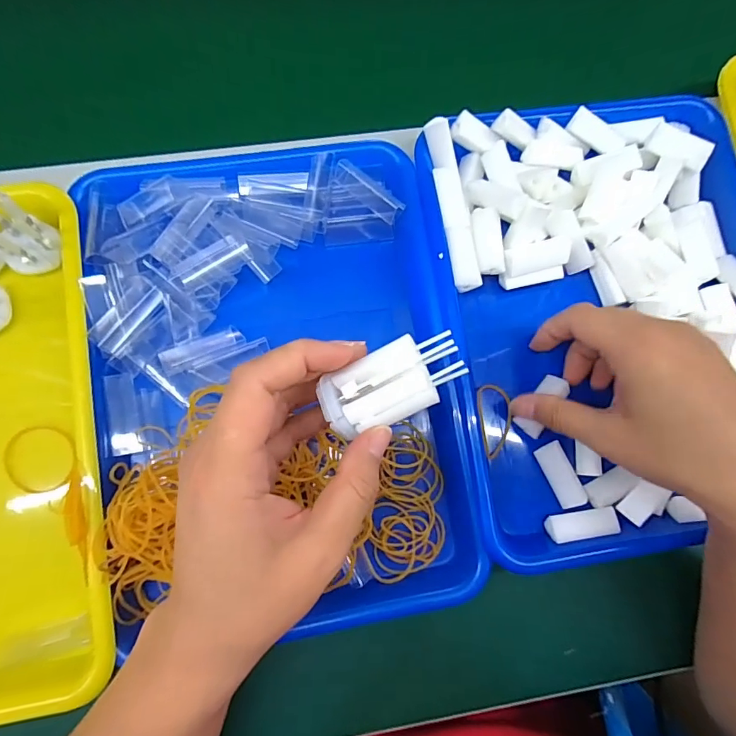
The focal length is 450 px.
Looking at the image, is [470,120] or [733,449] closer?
[733,449]

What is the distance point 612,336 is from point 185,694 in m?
0.288

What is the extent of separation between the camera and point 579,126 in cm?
34.1

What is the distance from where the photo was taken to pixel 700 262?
12.76 inches

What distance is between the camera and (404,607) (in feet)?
0.942

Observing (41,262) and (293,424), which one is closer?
(293,424)

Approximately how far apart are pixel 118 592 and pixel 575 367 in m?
0.339

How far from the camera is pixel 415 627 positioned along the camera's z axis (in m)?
0.310

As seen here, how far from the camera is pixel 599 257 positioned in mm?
330

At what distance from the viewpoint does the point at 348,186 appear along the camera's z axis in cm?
33.4

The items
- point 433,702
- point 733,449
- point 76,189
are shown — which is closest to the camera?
point 733,449

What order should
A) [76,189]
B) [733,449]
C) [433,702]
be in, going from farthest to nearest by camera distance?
[76,189] → [433,702] → [733,449]

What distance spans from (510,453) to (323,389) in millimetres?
163

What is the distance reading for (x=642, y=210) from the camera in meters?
0.329

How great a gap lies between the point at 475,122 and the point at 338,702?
16.32 inches

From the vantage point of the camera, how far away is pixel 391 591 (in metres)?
0.295

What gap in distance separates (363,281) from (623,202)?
201 mm

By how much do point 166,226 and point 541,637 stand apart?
394 mm

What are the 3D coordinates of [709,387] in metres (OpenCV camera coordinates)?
(0.185, 0.011, 0.233)

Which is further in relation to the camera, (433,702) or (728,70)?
(728,70)

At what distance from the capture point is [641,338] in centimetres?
24.7

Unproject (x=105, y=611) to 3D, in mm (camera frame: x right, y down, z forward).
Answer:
(-157, 147, 268)

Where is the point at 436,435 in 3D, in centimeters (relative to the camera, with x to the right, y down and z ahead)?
(5.0, 5.0, 32.1)
